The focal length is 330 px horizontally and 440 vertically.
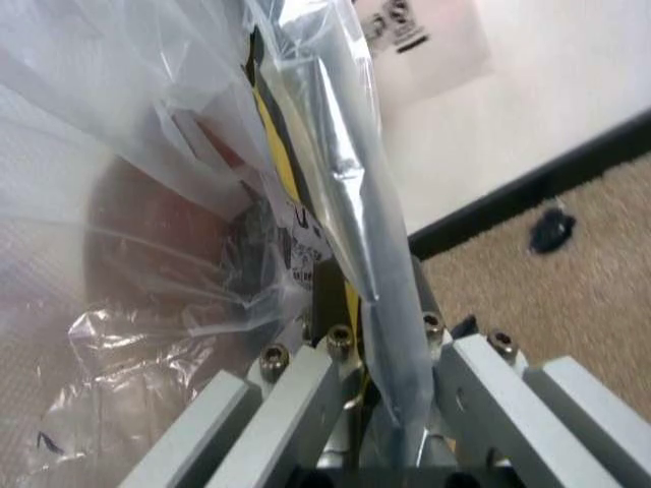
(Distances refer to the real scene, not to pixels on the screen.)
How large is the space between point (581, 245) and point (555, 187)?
2.77 inches

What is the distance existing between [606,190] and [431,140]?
0.227m

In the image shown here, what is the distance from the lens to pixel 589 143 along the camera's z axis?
0.410 meters

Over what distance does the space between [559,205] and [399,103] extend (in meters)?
0.254

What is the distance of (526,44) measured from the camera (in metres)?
0.354

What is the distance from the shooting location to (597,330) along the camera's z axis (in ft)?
1.193

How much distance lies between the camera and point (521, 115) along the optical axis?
400 millimetres

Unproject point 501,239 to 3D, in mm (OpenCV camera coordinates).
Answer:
(265, -7, 483)

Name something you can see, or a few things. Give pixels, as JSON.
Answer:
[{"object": "bag", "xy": [152, 122]}]

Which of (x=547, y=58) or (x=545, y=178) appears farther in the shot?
(x=545, y=178)

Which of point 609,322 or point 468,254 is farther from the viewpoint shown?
point 468,254

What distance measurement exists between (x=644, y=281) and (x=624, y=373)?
0.083m

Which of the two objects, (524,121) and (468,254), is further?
(468,254)

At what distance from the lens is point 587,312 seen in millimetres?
376

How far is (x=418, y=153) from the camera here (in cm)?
44.5

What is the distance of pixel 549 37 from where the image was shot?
34.7cm

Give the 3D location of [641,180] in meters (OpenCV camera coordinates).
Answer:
(0.389, -0.059, 0.397)

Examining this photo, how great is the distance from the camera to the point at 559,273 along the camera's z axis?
0.412 m
